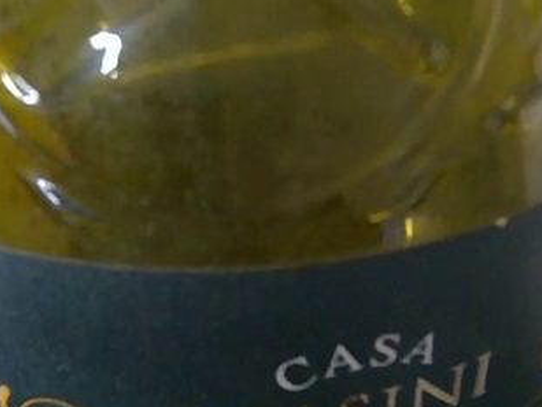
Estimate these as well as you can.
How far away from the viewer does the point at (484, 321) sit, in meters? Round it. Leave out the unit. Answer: 0.06
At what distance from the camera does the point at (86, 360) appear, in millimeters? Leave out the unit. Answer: 62
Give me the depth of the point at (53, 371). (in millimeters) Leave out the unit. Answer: 63
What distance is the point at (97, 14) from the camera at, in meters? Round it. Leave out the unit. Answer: 0.05
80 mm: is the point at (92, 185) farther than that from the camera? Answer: No.
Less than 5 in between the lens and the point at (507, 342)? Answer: Yes.
